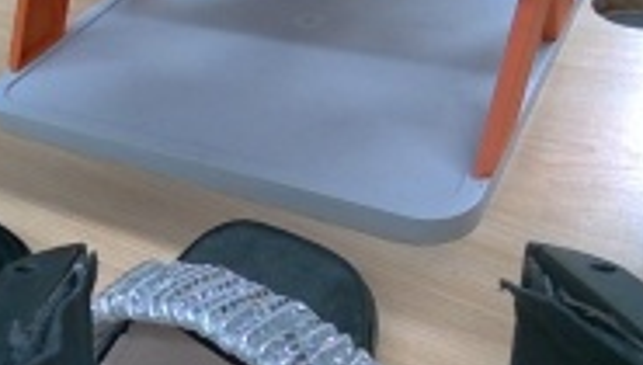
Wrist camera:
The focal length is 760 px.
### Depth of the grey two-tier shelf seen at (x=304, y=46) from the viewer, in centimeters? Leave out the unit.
37.9

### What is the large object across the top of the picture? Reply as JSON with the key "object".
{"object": "grey platform with orange uprights"}

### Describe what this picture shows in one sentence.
A grey platform with rounded corners and orange uprights stands on a light wooden surface, with dark gripper parts and a ribbed silvery piece in the foreground.

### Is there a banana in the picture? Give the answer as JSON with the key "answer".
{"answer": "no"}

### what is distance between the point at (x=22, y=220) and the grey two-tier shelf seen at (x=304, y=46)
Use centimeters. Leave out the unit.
16.0

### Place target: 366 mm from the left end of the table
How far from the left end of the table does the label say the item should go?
366 mm

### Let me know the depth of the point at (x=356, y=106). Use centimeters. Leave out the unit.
33.8

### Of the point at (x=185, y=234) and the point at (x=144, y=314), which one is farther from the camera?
point at (x=185, y=234)

